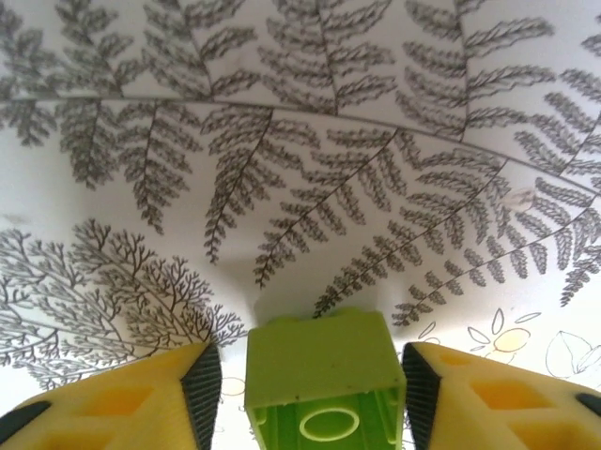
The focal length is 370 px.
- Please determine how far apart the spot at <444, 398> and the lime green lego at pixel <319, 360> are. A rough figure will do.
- approximately 1 in
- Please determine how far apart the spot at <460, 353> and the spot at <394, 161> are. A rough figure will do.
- approximately 2 in
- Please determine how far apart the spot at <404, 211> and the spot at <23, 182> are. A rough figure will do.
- approximately 3 in
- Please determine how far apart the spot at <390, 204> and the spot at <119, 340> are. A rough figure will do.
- approximately 3 in
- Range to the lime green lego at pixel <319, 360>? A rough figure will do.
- approximately 3 in
